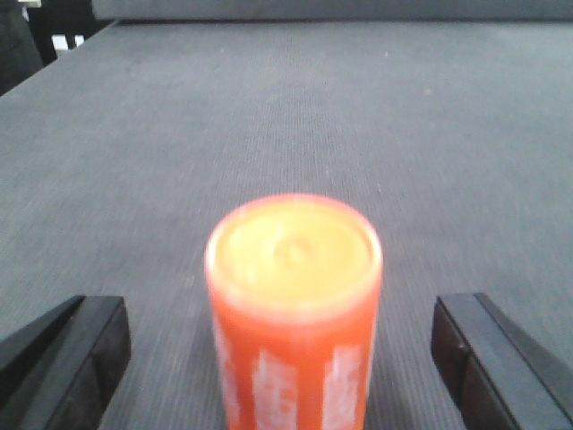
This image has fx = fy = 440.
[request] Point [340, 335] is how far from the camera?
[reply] about 10.8cm
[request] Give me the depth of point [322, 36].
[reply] about 55.3cm
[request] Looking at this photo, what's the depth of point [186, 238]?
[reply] about 22.6cm
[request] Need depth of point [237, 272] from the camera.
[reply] about 9.8cm
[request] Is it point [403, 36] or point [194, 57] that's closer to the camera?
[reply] point [194, 57]
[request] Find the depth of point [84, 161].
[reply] about 28.5cm
